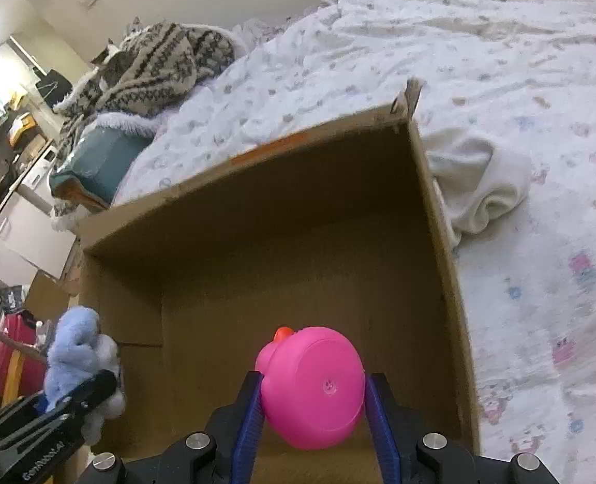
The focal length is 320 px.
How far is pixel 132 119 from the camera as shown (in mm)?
614

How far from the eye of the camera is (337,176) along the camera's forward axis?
196 mm

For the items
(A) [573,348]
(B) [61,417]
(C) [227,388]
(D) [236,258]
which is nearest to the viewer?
(B) [61,417]

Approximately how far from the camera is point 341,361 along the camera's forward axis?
0.104m

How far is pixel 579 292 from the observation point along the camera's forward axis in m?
0.170

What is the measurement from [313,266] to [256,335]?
0.248 feet

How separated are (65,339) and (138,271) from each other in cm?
14.1

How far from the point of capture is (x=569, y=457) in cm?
10.7

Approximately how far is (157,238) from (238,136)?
0.376 m

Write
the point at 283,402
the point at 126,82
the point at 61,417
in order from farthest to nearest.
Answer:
the point at 126,82 > the point at 61,417 > the point at 283,402

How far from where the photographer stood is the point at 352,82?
0.534 metres

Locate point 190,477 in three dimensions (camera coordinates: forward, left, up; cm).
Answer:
(5.4, 2.5, -5.1)

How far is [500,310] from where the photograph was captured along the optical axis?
0.200 meters

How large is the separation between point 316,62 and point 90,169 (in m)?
0.561

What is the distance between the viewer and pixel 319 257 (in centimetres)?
25.6

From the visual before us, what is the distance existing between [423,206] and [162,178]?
44.4 cm

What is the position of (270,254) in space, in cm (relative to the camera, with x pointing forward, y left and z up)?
(27.6, 2.4, -1.1)

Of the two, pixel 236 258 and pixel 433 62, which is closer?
pixel 236 258

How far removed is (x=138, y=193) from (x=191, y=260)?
28.3 centimetres

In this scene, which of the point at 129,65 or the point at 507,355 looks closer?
the point at 507,355

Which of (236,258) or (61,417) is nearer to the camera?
(61,417)

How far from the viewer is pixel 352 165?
18.4 centimetres

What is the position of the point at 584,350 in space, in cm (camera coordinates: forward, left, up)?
(15.0, -20.8, -6.6)
